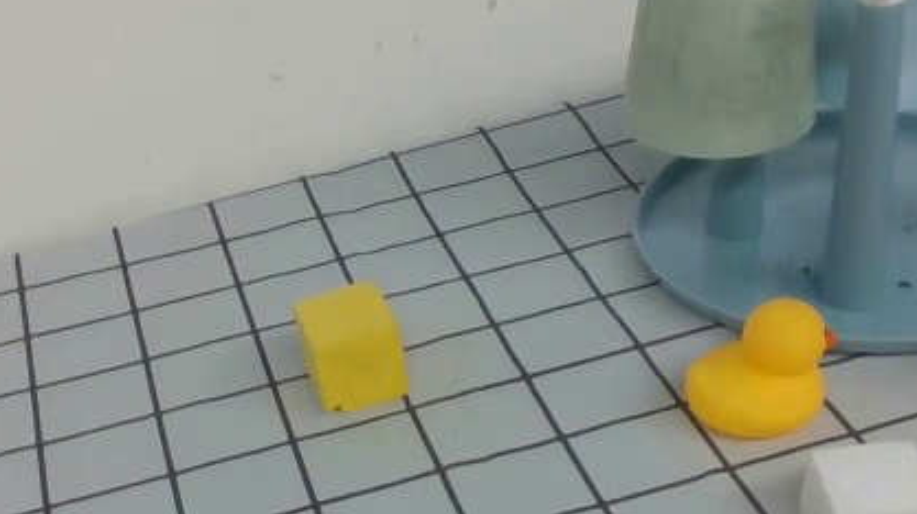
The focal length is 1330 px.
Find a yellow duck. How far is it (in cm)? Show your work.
Pixel: (757, 389)
Endpoints: (711, 426), (825, 326)
Size in pixels = sqrt((825 - 711)^2 + (426 - 326)^2) = 152 px
True size ≈ 5.3 cm
Distance = focal length * true size / size in pixels = 1330 * 5.3 / 152 = 46.4 cm
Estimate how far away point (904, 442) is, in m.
0.488
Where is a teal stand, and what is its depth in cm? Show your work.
Pixel: (856, 253)
Endpoints: (849, 309), (891, 4)
Size in pixels = sqrt((891 - 849)^2 + (309 - 4)^2) = 308 px
True size ≈ 12.3 cm
Distance = focal length * true size / size in pixels = 1330 * 12.3 / 308 = 53.1 cm
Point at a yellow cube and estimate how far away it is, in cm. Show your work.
Pixel: (352, 345)
Endpoints: (336, 291), (369, 405)
Size in pixels = sqrt((369 - 336)^2 + (405 - 291)^2) = 119 px
True size ≈ 4.8 cm
Distance = focal length * true size / size in pixels = 1330 * 4.8 / 119 = 53.6 cm
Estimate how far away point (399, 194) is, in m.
0.671
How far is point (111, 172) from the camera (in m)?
0.660
